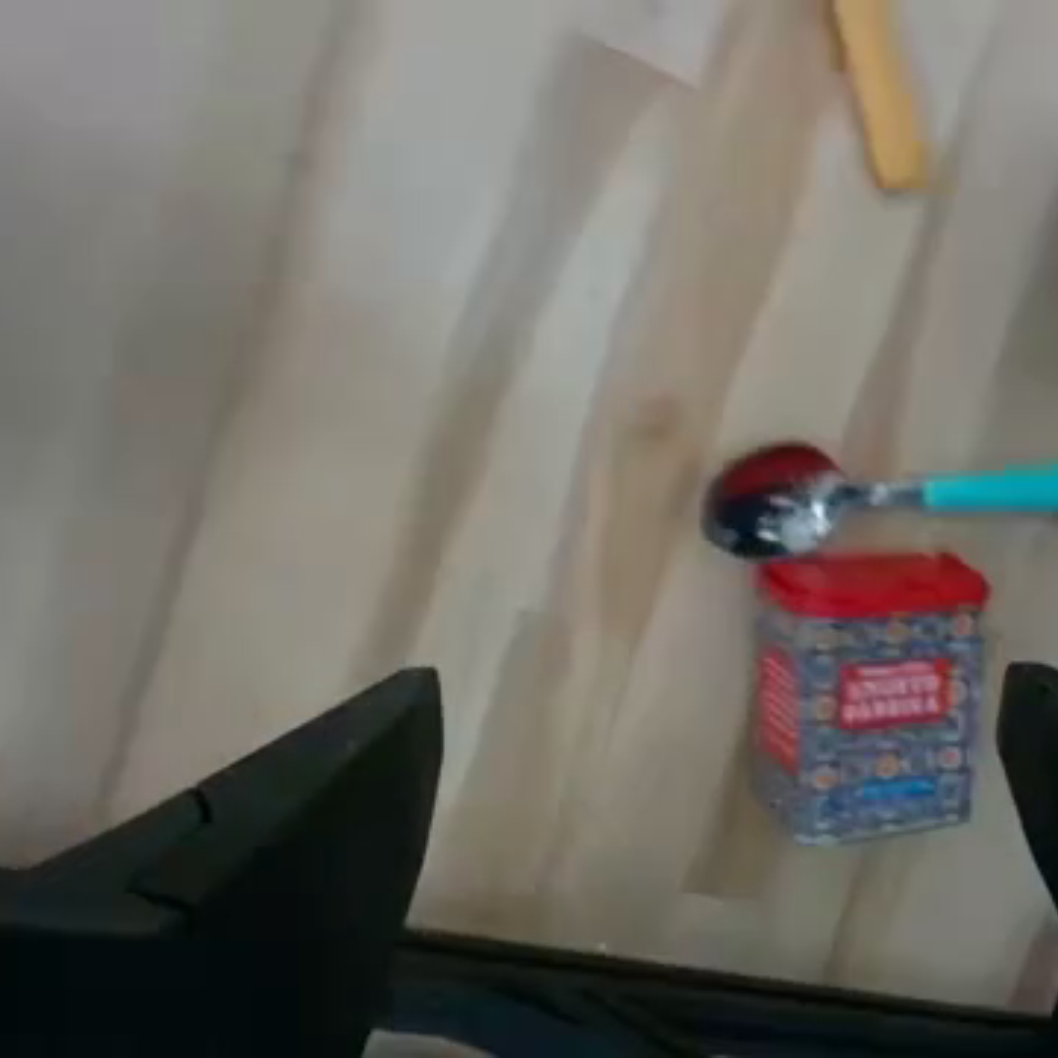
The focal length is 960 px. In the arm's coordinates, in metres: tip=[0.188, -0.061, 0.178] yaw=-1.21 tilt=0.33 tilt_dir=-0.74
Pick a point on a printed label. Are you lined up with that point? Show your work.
Printed label: pixel (900, 692)
Going straight down, the gripper lands at: (489, 480)
Gap right in the image ≈ 0.117 m
Gap up in the image ≈ -0.066 m
Image right, in the arm's axes = (cos(yaw), sin(yaw)) = (cos(-1.21), sin(-1.21)) = (0.353, -0.936)
Image up, in the arm's axes = (-sin(yaw), cos(yaw)) = (0.936, 0.353)
Move = gap right × image right + gap up × image up = 0.117 × (0.353, -0.936) + (-0.066) × (0.936, 0.353) = (-0.020, -0.133) m
Goal = tip + move = (0.188, -0.061) + (-0.020, -0.133) = (0.168, -0.194) m
Distance to move = √((-0.020)² + (-0.133)²) = 0.134 m
Lined up (within 0.02 m)? 0.134 ≥ 0.02, so no
